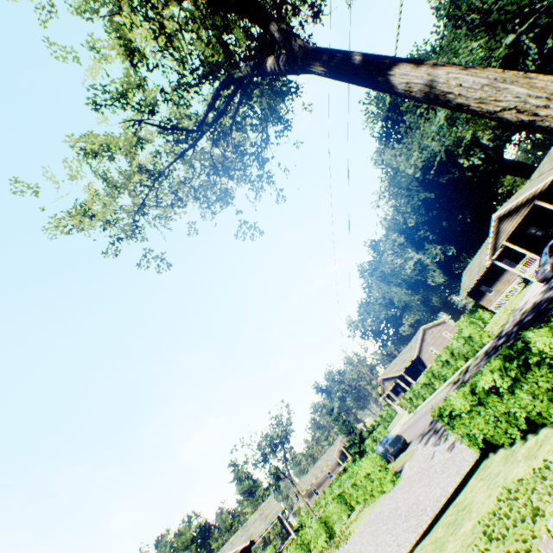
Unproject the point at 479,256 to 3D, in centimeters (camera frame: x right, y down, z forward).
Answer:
(2948, -294, 4006)

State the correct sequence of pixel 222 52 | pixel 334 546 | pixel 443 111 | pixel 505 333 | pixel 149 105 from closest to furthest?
pixel 149 105 < pixel 222 52 < pixel 334 546 < pixel 505 333 < pixel 443 111

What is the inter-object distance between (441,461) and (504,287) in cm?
3361

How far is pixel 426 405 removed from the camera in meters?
31.0

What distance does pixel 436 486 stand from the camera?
1044 cm

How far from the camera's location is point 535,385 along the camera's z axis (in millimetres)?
6797

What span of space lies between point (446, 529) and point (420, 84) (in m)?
10.8

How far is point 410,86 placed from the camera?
14.3 feet

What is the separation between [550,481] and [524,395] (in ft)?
6.57

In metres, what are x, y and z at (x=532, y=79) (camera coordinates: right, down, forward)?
(3.18, -2.44, 3.43)

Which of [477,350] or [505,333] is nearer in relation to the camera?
[505,333]

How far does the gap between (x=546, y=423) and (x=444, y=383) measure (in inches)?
1127

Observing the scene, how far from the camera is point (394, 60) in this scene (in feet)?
15.0

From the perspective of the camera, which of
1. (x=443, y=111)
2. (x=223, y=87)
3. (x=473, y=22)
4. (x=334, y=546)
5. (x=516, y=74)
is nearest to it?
(x=516, y=74)

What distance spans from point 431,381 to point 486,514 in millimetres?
30764

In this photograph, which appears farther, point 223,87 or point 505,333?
point 505,333

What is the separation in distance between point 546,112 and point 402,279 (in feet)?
258

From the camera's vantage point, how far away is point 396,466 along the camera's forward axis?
20797mm

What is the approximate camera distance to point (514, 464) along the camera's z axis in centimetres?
743

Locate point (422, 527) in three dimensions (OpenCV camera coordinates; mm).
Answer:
(4459, 7688, 8469)

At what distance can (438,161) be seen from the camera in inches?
1742

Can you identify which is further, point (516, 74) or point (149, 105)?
point (149, 105)

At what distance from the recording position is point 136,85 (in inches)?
356
